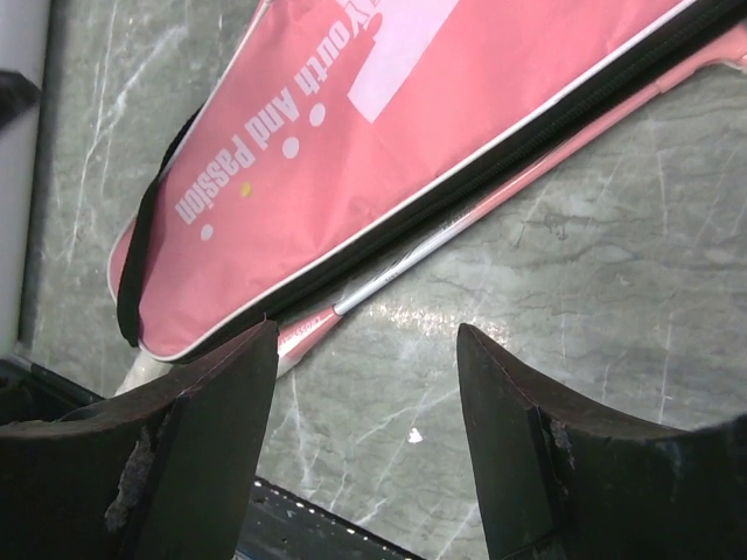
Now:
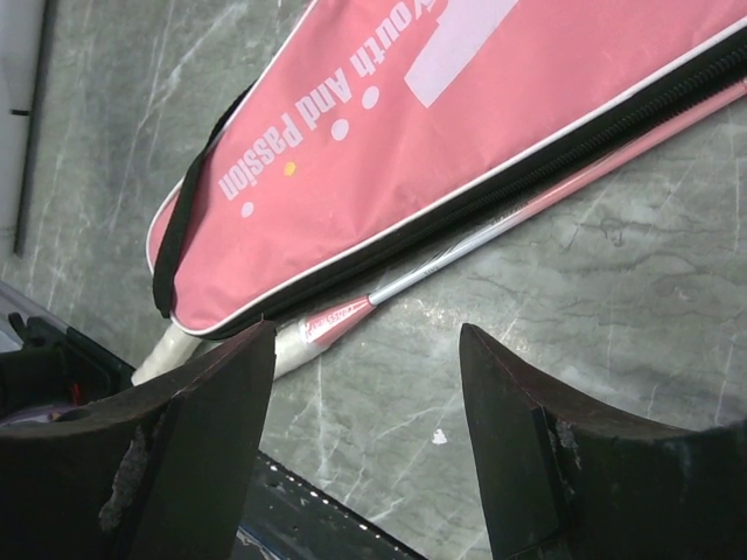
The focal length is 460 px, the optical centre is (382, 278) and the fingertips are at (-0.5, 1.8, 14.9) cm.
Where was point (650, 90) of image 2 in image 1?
[575, 95]
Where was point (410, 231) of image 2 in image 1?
[367, 241]
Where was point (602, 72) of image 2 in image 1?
[530, 81]
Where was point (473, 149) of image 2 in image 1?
[419, 159]
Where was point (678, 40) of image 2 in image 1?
[594, 48]
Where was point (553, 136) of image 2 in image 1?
[492, 141]
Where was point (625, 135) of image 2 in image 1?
[557, 137]
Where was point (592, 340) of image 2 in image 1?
[547, 329]
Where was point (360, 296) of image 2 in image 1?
[325, 308]
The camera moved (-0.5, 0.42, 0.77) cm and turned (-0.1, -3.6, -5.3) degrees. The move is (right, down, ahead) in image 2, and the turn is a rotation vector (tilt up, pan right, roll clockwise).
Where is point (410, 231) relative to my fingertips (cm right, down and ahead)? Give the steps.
Match in image 1: (367, 241)
Lens distortion: small
Without the rotation = (367, 241) rotated by (0.1, 3.6, 5.3) degrees = (399, 240)
Shift in x = 399 - 410 = -11 px
Pixels from centre = 399 - 382 = 17 px
Depth = (focal length · move right - pixels from centre · move ahead) / shift = (460 · (-0.5) - 17 · 0.77) / (-11) = (-230 - 13.09) / (-11) = -243.09 / (-11) = 22.1 cm
Right of the camera = (x - centre x) · depth / focal length = (410 - 382) · 22.1 / 460 = 1.3 cm
Down from the camera = (y - centre y) · depth / focal length = (231 - 278) · 22.1 / 460 = -2.3 cm
From the fingertips = (right, down, depth) - fingertips = (1.3, -2.3, 22.1) - (-0.5, 1.8, 14.9) = (1.8, -4.1, 7.2) cm
Is that point where the fingertips would close? no
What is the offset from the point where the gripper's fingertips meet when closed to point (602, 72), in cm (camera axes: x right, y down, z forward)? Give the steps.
Match in image 1: (530, 81)
Lens distortion: small, but the point shifts too little to triangulate reliably
Estimated depth ≈ 16.8 cm
Right of the camera = (x - centre x) · depth / focal length = (602 - 382) · 16.8 / 460 = 8.0 cm
Down from the camera = (y - centre y) · depth / focal length = (72 - 278) · 16.8 / 460 = -7.5 cm
From the fingertips = (right, down, depth) - fingertips = (8.0, -7.5, 16.8) - (-0.5, 1.8, 14.9) = (8.5, -9.3, 1.9) cm
Is that point where the fingertips would close? no
